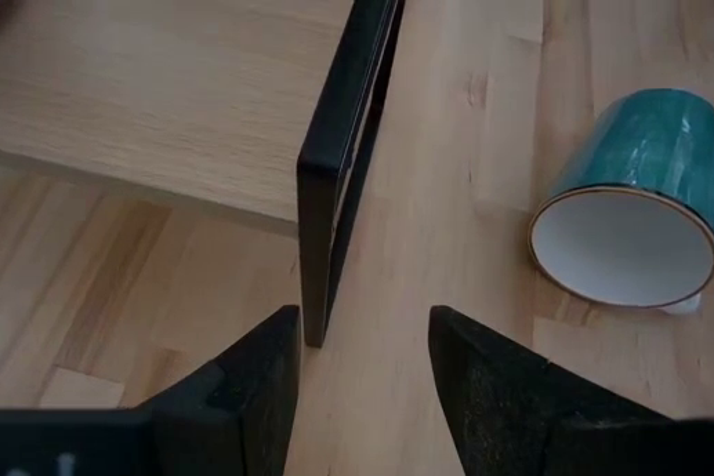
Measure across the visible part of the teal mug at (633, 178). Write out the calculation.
Real span ≈ 14.0 cm
Endpoints: (616, 303), (646, 90)
Span in the image = sqrt((646 - 616)^2 + (303 - 90)^2) = 215 px
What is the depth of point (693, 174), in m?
0.23
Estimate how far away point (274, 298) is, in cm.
28.3
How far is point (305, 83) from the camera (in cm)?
16.8
